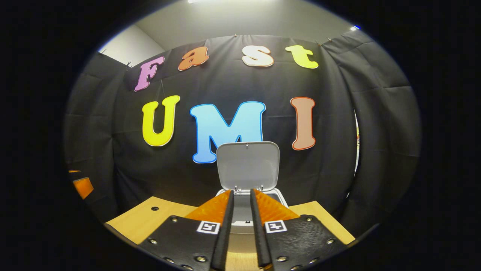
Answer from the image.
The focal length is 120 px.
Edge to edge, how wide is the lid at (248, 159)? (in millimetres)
Around 185 mm, I'd say.

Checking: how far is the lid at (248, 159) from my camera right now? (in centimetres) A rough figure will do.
Around 34 cm.

